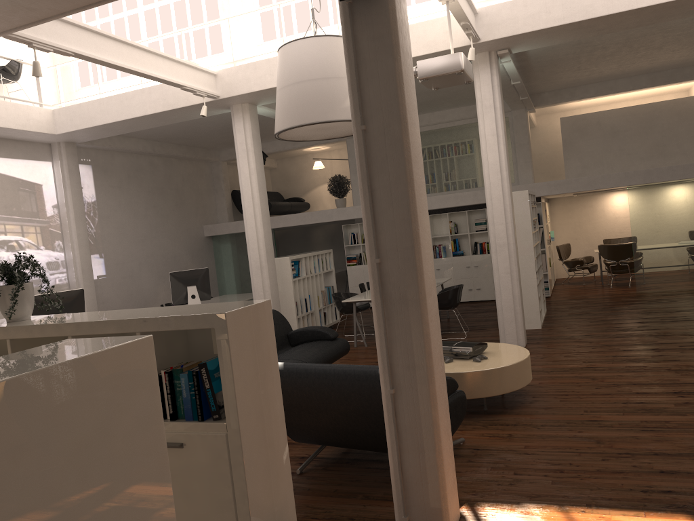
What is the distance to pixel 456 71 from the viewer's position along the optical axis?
7.00 metres

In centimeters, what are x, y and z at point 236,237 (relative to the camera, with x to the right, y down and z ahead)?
(-347, -73, 1884)

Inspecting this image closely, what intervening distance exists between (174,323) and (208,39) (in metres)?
10.3

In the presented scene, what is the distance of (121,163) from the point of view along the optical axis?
15.6 m

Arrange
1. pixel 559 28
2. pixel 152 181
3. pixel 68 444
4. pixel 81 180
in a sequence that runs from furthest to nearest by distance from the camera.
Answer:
pixel 152 181 > pixel 81 180 > pixel 559 28 > pixel 68 444

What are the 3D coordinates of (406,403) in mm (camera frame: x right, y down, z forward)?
(428, 1034, 4335)

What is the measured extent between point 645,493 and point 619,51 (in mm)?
10275

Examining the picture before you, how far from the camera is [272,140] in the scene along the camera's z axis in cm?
1853

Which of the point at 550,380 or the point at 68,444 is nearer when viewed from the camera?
the point at 68,444

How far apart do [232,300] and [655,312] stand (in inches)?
364

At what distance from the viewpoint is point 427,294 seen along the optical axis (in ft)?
14.1

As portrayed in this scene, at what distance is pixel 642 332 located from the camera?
408 inches

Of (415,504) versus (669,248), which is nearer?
(415,504)

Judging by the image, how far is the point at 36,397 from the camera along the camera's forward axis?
7.28 ft

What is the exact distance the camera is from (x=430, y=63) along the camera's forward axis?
709 cm

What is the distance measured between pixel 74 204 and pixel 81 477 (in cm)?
1253

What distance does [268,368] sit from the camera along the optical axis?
12.5 ft

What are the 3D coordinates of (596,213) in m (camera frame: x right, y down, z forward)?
(7.95, -1.50, 19.13)

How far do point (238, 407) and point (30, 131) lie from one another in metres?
11.0

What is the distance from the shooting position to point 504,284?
33.4 ft

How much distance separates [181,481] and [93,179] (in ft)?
41.5

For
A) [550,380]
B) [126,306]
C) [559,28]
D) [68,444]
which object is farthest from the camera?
[126,306]
